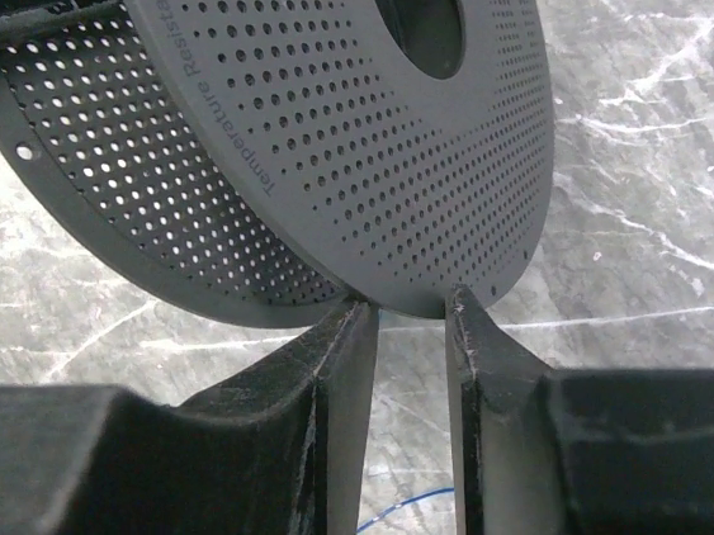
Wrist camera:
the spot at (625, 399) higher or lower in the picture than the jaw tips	lower
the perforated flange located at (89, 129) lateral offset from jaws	8 cm to the left
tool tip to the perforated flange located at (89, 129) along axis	3 cm
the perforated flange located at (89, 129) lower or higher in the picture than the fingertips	higher
